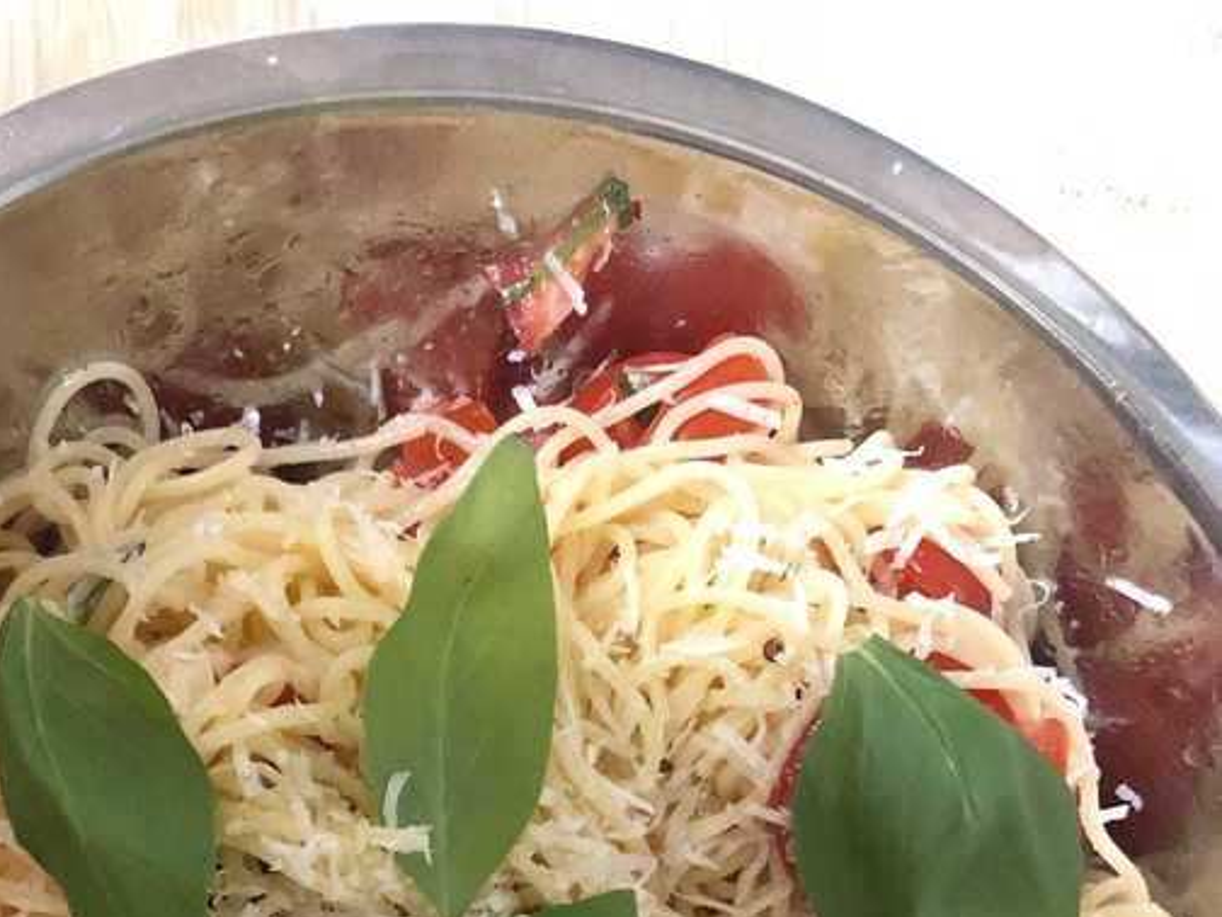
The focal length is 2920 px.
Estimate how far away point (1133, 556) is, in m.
0.387
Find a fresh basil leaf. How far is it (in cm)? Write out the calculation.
Position in the image: (469, 682)
Edge pixels: (440, 910), (507, 440)
Span in the image = √((507 - 440)² + (910 - 440)²) = 475 px
Actual span ≈ 5.8 cm
Distance = focal length · actual span / span in the image = 2920 · 5.8 / 475 = 35.7 cm
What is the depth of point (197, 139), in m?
0.369
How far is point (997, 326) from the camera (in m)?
0.379
